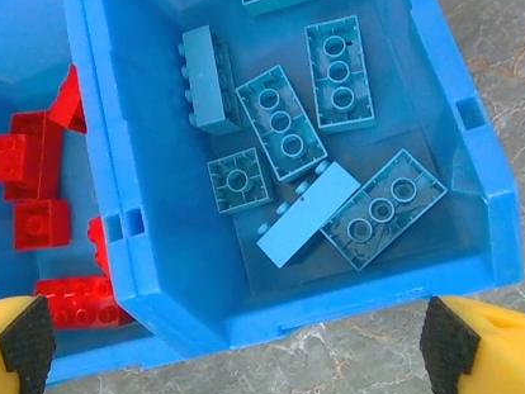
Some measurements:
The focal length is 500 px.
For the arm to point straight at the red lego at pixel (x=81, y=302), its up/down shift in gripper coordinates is 16.2cm down.
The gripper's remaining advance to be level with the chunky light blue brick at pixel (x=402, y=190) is 15.5cm.
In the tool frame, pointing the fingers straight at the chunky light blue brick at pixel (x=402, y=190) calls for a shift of 8.9cm right and 7.1cm down.
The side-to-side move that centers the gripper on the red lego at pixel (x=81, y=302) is 9.8cm left.
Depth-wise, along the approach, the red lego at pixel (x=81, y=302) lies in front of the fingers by 16.7cm.
